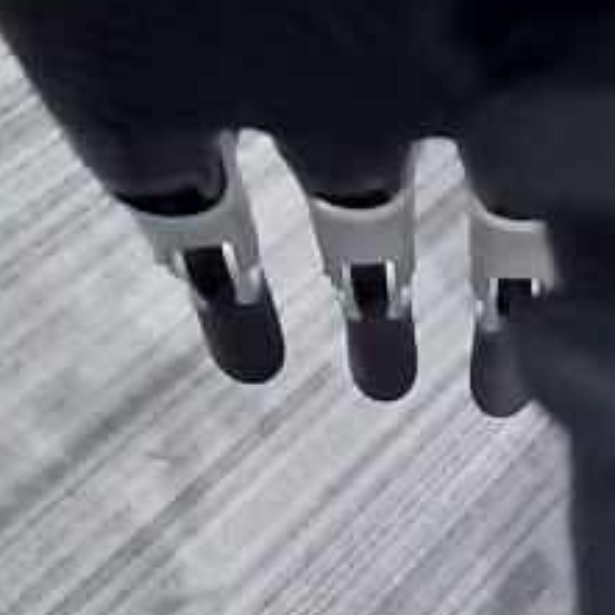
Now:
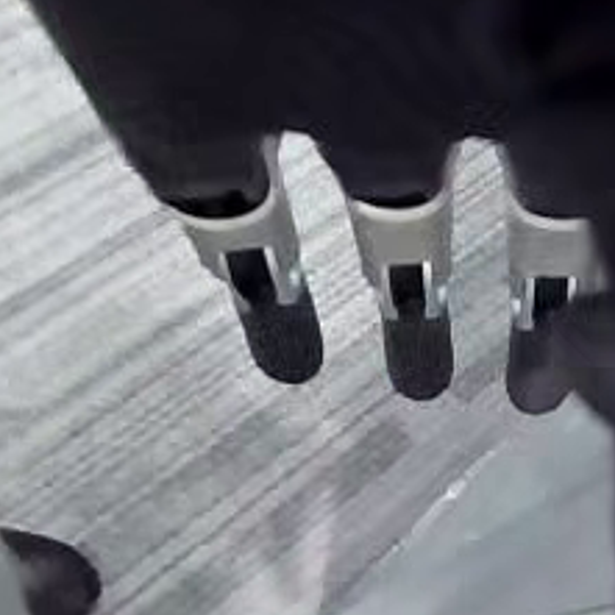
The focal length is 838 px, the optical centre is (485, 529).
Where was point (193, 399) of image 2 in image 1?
[363, 557]
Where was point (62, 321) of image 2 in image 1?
[242, 497]
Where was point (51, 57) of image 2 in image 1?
hidden
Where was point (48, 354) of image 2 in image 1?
[234, 531]
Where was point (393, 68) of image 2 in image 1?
on the gripper
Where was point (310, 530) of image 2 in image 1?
out of view
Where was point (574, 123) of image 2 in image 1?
on the gripper
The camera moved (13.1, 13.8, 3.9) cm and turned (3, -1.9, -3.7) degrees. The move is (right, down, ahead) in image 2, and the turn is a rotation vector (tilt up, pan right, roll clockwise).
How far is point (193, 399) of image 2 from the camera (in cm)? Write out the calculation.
Match in image 1: (363, 557)
Lens distortion: small
Without the rotation = (363, 557) rotated by (-3, 1.9, 3.7) degrees = (388, 594)
Shift in x = 388 - 193 = 195 px
Pixels from centre = 388 - 485 = -97 px
Depth = (focal length × move right - pixels from centre × move ahead) / shift = (838 × 13.1 - (-97) × 3.9) / 195 = (10977.8 - (-378.3)) / 195 = 11356.1 / 195 = 58.2 cm
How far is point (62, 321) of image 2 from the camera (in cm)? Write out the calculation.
Match in image 1: (242, 497)
Lens distortion: small
Without the rotation = (242, 497) rotated by (-3, 1.9, 3.7) degrees = (273, 526)
Shift in x = 273 - 62 = 211 px
Pixels from centre = 273 - 485 = -212 px
Depth = (focal length × move right - pixels from centre × move ahead) / shift = (838 × 13.1 - (-212) × 3.9) / 211 = (10977.8 - (-826.8)) / 211 = 11804.6 / 211 = 55.9 cm
